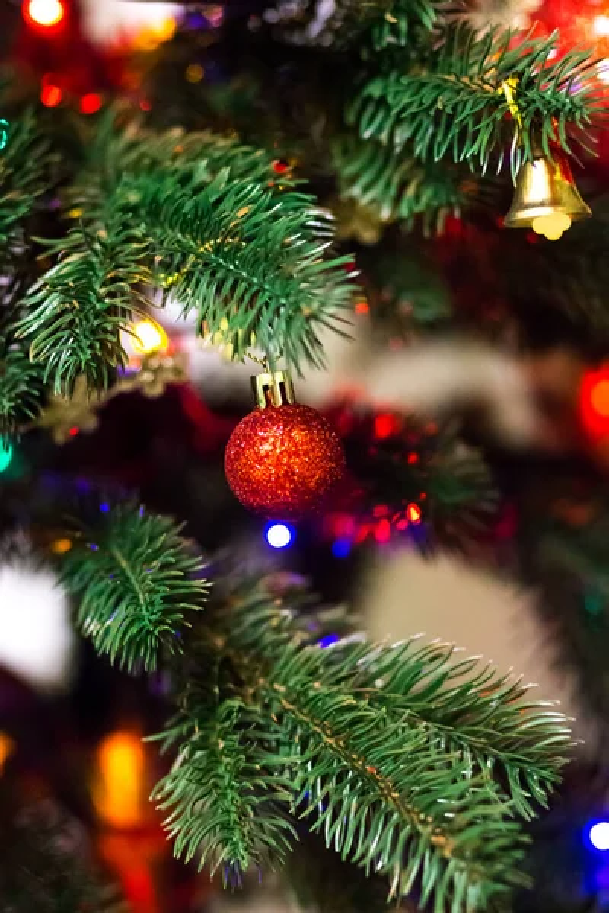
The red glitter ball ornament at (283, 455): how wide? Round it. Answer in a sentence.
Measured across, the red glitter ball ornament at (283, 455) comes to 0.03 m.
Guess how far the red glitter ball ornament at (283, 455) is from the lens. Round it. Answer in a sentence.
The red glitter ball ornament at (283, 455) appears at a camera distance of 0.32 m.
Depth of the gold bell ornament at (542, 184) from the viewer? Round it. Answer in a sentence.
The distance between the camera and the gold bell ornament at (542, 184) comes out to 0.32 m.
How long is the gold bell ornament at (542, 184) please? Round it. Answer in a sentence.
Measured along its longest side, the gold bell ornament at (542, 184) is about 0.04 m.
